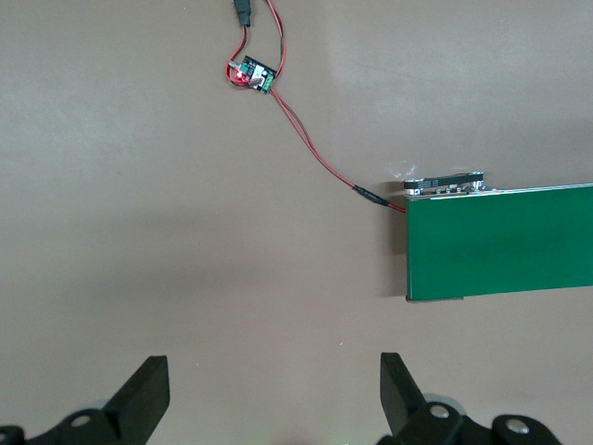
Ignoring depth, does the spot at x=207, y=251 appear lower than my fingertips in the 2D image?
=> No.
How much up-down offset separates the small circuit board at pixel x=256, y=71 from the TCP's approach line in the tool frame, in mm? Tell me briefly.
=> Move 249 millimetres up.
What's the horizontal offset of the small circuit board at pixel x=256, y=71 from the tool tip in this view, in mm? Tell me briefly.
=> Just about 51 millimetres left.
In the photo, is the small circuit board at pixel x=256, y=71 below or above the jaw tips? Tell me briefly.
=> In the photo, the small circuit board at pixel x=256, y=71 is above the jaw tips.
